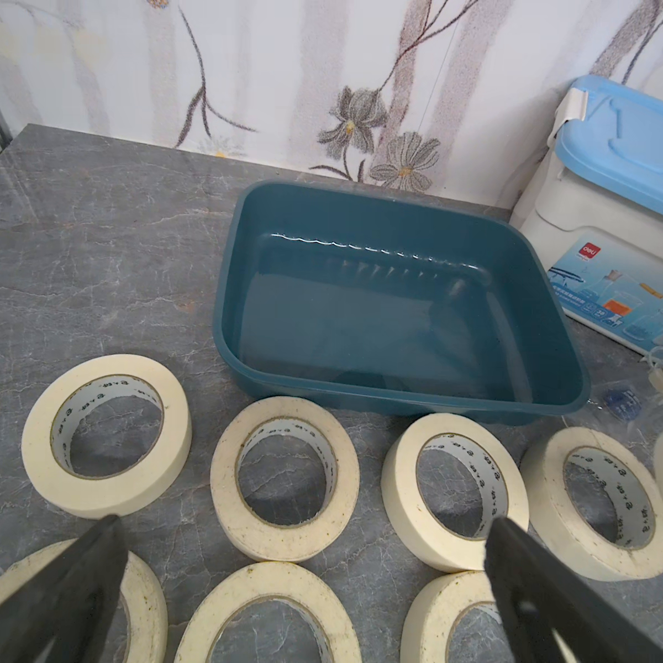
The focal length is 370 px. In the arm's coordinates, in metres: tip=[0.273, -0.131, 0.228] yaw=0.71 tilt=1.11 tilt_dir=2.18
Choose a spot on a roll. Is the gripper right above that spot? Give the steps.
Roll: pixel (113, 376)
Going straight down, the gripper lands at: (246, 584)
Offset right in the picture ≈ -0.121 m
Offset up in the picture ≈ 0.133 m
Picture right, in the arm's axes = (cos(yaw), sin(yaw)) = (cos(0.71), sin(0.71)) = (0.758, 0.652)
Picture up, in the arm's axes = (-sin(yaw), cos(yaw)) = (-0.652, 0.758)
Move = offset right × picture right + offset up × picture up = -0.121 × (0.758, 0.652) + 0.133 × (-0.652, 0.758) = (-0.178, 0.022) m
Target = tip + move = (0.273, -0.131) + (-0.178, 0.022) = (0.095, -0.109) m
Distance to move = √((-0.178)² + 0.022²) = 0.179 m
Lined up (within 0.02 m)? 0.179 ≥ 0.02, so no
